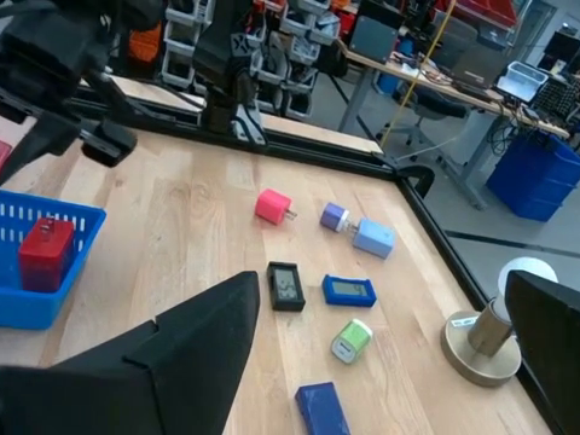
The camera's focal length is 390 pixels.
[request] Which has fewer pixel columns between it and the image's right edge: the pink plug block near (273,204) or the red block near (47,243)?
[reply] the pink plug block
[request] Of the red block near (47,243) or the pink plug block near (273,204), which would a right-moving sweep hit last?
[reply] the pink plug block
